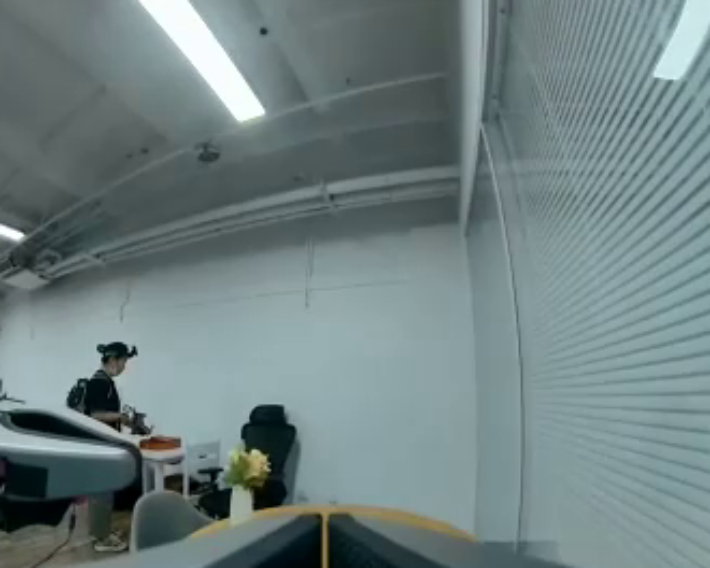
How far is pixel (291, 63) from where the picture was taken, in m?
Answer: approx. 2.316 m
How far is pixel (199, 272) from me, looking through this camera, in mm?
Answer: approx. 3188 mm
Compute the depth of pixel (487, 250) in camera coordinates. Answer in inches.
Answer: approx. 64.2 in
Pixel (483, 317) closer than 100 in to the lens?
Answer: yes
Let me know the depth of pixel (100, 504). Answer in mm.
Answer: approx. 1390 mm
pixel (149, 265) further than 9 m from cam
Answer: no
